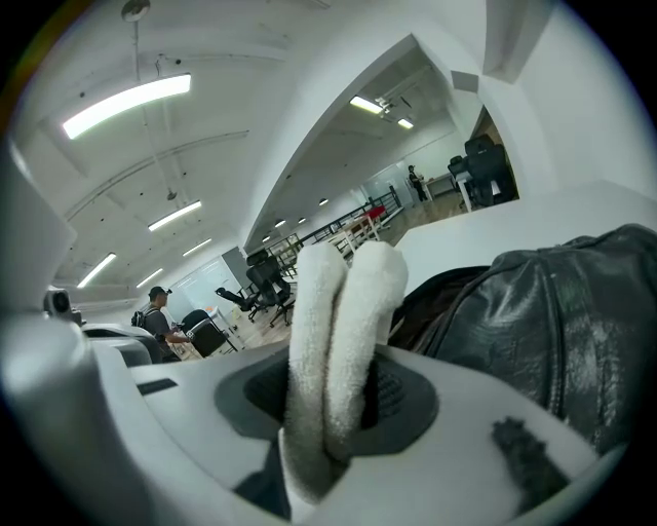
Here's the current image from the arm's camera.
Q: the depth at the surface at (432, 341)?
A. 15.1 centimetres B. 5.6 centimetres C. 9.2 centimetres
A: A.
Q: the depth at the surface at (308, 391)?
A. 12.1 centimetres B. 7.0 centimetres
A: B.
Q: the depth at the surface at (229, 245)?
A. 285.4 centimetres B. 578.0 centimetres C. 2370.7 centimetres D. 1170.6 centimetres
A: B.
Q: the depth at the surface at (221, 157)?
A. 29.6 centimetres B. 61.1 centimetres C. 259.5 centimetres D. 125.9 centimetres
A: C.
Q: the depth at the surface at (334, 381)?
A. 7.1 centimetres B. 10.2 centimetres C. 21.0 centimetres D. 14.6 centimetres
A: A.
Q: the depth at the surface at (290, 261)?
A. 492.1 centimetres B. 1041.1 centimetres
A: A.
